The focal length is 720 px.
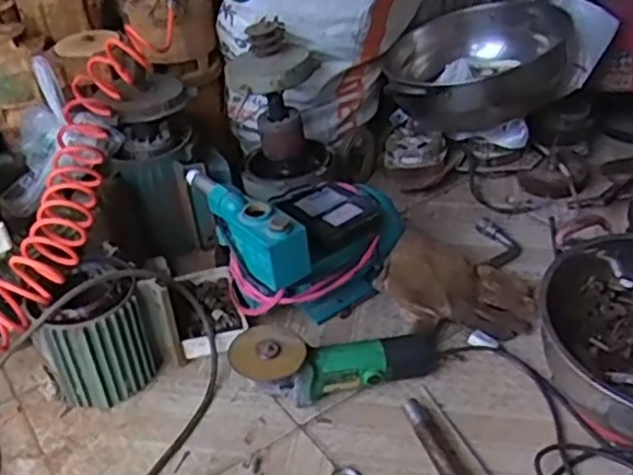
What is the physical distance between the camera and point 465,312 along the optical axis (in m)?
1.096

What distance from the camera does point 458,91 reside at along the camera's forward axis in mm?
1285

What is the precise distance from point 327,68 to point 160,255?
1.491ft

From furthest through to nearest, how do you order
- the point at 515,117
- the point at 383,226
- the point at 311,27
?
the point at 515,117 > the point at 311,27 > the point at 383,226

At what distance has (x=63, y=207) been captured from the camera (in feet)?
3.336

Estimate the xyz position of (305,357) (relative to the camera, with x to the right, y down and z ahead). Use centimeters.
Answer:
(-1.5, 15.9, 95.8)

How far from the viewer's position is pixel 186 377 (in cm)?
106.4

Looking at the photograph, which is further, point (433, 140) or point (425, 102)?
point (433, 140)

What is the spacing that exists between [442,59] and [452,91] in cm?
27.2

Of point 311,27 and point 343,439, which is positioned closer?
point 343,439

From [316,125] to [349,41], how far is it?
190 millimetres

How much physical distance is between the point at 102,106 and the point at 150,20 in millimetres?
229

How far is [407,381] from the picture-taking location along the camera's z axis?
1.019m

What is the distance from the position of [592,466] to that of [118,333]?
0.626m

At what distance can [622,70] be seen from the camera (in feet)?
5.228

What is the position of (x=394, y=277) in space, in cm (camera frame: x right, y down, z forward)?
(12.0, 6.2, 112.1)

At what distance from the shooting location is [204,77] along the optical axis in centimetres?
135.2

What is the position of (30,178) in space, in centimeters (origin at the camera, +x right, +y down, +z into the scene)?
(-45.3, -9.2, 111.5)

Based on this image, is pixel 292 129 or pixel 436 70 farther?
pixel 436 70

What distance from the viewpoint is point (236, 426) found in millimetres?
974

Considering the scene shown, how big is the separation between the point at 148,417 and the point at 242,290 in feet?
0.771

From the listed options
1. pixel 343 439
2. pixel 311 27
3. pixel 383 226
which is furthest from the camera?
pixel 311 27

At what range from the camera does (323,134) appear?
4.719 feet
